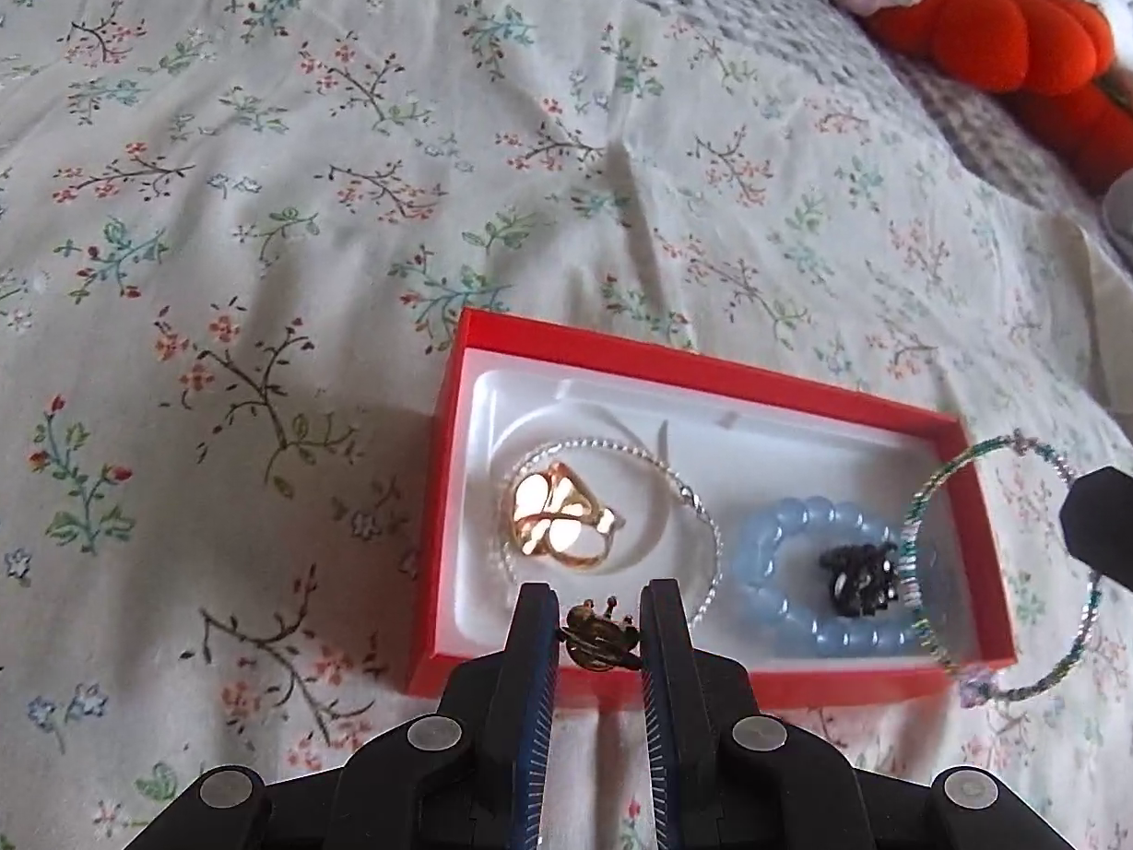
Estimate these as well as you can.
Query: Can you confirm whether the small gold charm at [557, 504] is wider than 0.51 inches? Yes or no?
Result: yes
Query: The small gold charm doesn't move. Which direction in the frame, up or down, does the red box at [557, 359] have to travel to reach it?
Result: down
